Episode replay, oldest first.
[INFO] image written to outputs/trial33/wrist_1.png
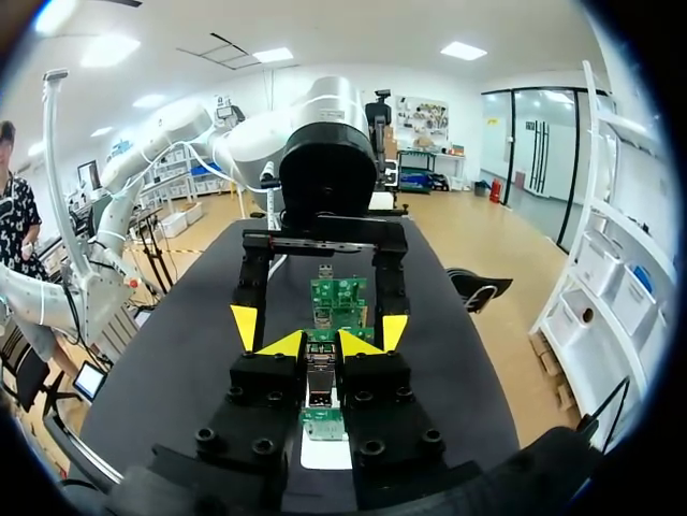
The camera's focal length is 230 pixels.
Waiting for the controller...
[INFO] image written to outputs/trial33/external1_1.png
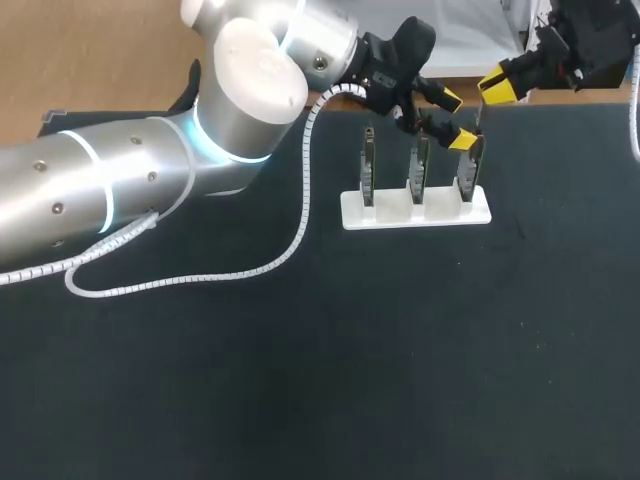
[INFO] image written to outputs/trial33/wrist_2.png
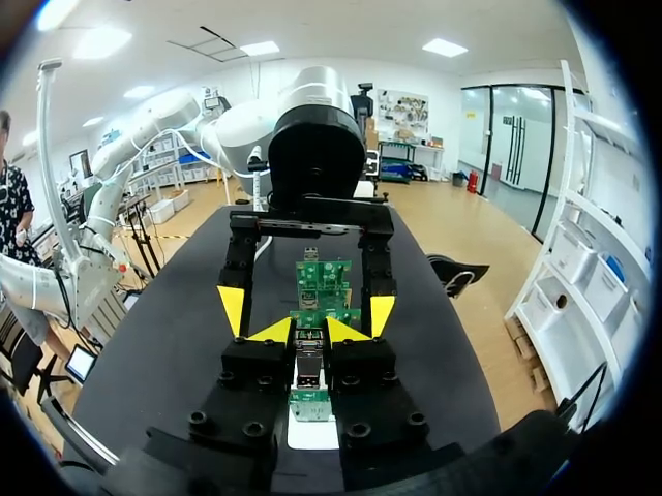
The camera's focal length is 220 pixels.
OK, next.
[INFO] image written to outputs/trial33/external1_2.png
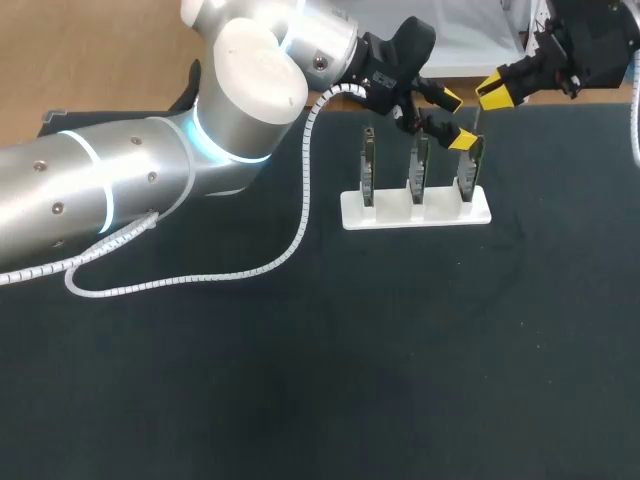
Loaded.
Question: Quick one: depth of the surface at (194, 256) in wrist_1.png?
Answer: The camera is 2.18 m from the surface at (194, 256) in wrist_1.png.

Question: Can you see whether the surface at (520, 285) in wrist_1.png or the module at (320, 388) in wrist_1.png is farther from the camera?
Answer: The surface at (520, 285) in wrist_1.png, I'd say.

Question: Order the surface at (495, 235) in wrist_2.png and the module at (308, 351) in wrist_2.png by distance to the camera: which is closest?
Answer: The module at (308, 351) in wrist_2.png is nearer the lens.

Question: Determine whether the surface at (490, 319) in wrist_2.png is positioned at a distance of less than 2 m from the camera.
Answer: Yes

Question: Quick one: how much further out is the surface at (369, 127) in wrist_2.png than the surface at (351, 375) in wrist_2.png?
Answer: Close to 2.90 m.

